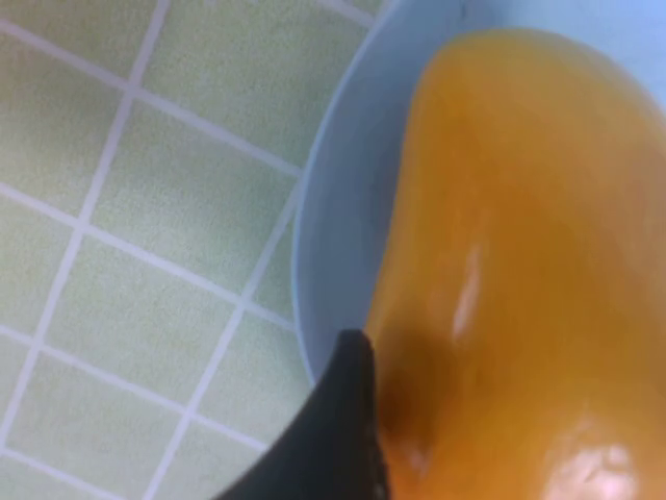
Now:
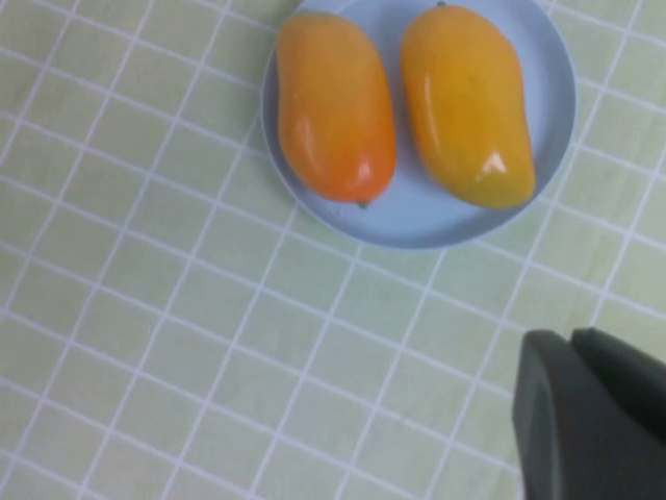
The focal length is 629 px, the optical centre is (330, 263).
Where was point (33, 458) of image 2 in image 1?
out of view
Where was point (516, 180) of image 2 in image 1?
out of view
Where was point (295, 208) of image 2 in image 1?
hidden
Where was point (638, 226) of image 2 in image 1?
out of view
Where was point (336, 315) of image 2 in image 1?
out of view
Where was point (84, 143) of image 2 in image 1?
out of view
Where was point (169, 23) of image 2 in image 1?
out of view
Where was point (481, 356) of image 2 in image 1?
out of view
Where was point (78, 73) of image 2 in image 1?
out of view
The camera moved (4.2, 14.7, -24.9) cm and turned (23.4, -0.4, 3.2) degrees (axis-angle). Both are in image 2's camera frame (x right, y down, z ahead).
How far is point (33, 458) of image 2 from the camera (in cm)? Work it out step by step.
In image 1: out of view, so can't triangulate
Estimated depth ~ 40.4 cm
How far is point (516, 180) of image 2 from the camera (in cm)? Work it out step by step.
In image 1: out of view, so can't triangulate
Estimated depth ~ 36.5 cm
